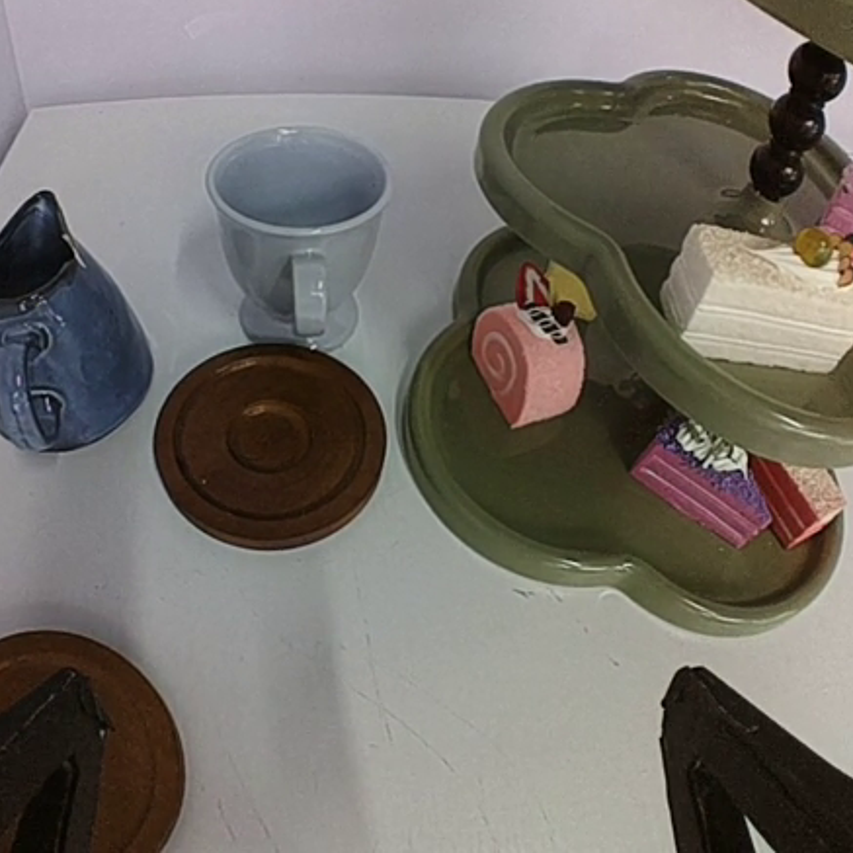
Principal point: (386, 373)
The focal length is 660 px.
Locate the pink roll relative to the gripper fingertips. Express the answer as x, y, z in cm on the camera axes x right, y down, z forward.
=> (6.6, -5.7, 21.5)
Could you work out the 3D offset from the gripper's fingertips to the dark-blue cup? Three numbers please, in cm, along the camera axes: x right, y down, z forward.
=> (-14.0, -6.9, 16.5)
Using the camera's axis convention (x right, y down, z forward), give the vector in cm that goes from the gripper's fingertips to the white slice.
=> (11.6, -7.6, 8.6)
